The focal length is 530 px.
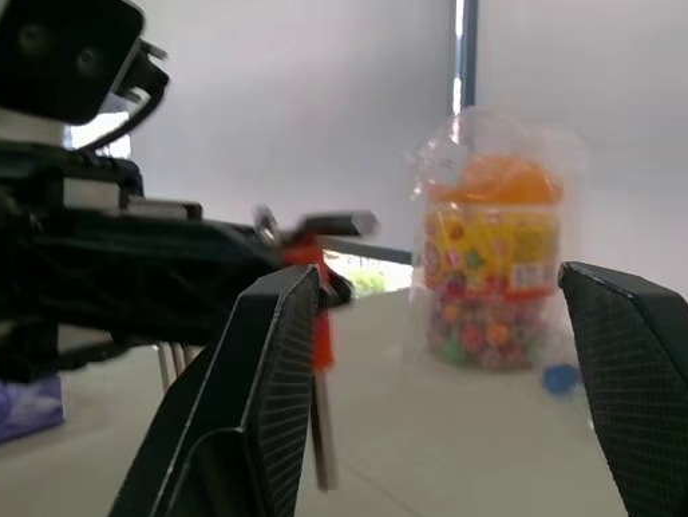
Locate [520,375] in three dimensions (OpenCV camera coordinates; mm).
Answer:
(178, 118, 522)

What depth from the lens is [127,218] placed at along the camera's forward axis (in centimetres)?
12.2

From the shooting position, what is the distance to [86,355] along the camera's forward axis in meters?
0.133

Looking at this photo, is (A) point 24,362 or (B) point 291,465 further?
(A) point 24,362

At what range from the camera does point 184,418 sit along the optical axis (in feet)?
0.204

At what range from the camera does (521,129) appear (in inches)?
19.25

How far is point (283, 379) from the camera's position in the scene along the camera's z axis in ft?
0.236

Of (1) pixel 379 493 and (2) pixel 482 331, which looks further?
(2) pixel 482 331

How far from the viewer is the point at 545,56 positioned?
774 mm

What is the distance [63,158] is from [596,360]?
0.432ft

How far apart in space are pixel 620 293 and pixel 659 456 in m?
0.023

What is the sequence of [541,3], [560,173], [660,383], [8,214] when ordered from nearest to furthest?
[660,383] → [8,214] → [560,173] → [541,3]

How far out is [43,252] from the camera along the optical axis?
0.391ft

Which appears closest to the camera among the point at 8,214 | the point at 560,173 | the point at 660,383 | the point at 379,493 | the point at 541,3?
the point at 660,383

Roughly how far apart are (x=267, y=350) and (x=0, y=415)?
425 millimetres

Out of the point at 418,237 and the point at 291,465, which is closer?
the point at 291,465

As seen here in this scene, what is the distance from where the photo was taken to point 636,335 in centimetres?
7.1

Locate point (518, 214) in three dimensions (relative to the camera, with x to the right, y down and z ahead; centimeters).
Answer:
(17.0, -4.2, 50.1)

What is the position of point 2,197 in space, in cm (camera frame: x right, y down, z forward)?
(-7.8, -1.4, 12.3)

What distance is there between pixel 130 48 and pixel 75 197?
4.6 cm

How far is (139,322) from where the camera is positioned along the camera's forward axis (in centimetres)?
11.5

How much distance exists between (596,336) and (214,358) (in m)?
0.060

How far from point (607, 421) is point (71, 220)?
11.7 centimetres
